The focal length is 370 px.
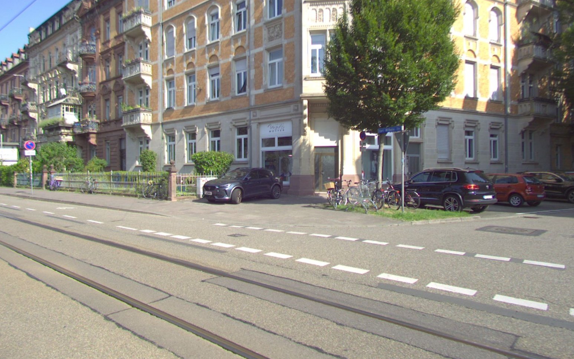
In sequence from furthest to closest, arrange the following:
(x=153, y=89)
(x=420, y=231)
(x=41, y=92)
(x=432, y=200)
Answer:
1. (x=41, y=92)
2. (x=153, y=89)
3. (x=432, y=200)
4. (x=420, y=231)

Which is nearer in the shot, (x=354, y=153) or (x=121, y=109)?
(x=354, y=153)

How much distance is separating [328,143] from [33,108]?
42135 mm

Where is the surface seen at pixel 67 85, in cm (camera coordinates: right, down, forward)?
(-2402, -994, 3819)

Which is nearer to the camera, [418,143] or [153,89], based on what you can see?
[418,143]

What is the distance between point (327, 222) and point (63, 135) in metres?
33.4

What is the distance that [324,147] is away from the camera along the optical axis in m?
19.9

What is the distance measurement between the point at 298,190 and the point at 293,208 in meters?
5.40

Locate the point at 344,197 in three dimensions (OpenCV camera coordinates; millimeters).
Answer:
(2355, 707, 15563)

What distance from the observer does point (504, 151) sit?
26.5 m

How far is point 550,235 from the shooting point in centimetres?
938

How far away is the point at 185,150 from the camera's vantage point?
85.2 ft

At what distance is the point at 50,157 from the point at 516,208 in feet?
101

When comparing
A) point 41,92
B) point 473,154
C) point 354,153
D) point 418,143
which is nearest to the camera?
point 354,153

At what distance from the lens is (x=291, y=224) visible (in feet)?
36.0

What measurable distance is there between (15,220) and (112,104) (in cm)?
2407

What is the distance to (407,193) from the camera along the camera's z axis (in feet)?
48.7

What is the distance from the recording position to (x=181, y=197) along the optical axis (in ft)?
56.7

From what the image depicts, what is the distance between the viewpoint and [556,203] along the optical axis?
62.3ft

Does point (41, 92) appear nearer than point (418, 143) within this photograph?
No

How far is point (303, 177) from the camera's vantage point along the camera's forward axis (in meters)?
19.6

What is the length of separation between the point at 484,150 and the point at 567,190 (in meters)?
6.08

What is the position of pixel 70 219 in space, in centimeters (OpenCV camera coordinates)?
(-684, 123, 1122)
